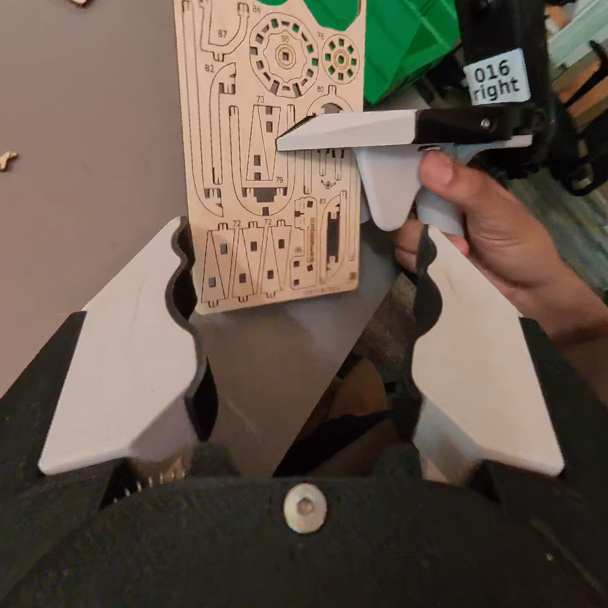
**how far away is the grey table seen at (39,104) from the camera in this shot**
18.5 centimeters, roughly.

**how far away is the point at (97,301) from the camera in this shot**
9.3 centimeters, roughly.

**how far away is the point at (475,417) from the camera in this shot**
6.9 centimeters, roughly.

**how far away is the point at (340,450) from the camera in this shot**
22.9 centimeters, roughly.

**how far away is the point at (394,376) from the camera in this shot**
111.9 centimeters, roughly.

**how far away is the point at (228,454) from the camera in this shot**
18.2 centimeters, roughly.

